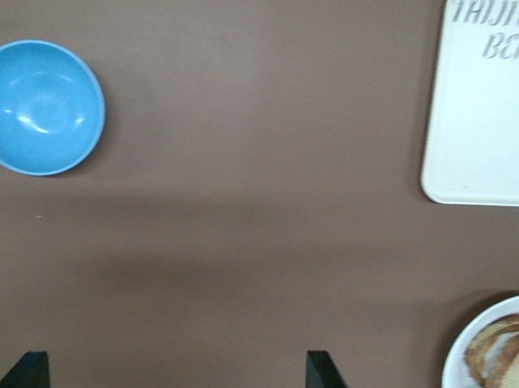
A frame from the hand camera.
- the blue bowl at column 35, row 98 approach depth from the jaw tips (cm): 32.1
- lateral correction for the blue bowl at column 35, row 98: left
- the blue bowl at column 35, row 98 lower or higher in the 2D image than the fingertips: higher
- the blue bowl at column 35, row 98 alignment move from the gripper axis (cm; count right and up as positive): [-17.7, 14.1]
